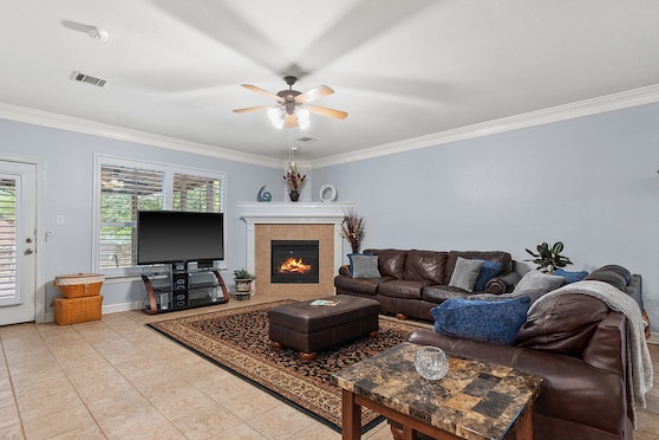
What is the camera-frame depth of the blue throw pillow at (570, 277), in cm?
334.0
